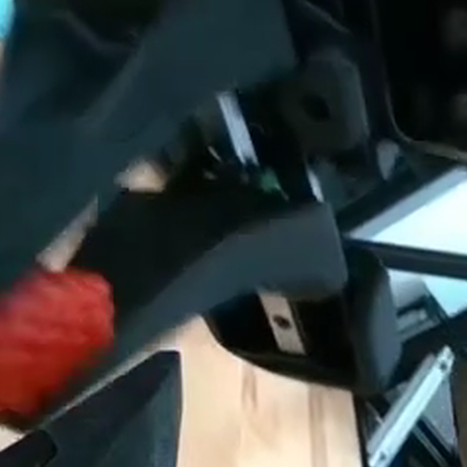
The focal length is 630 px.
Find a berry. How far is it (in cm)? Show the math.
Location: (30, 340)
Opposite edges: (3, 295), (66, 389)
Size in the image = √((66 - 3)² + (389 - 295)²) = 113 px
Physical size ≈ 1.9 cm
Depth = focal length × physical size / size in the image = 630 × 1.9 / 113 = 10.6 cm
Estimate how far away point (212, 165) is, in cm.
16.3
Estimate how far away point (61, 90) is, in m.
0.119
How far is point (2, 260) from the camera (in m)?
0.098
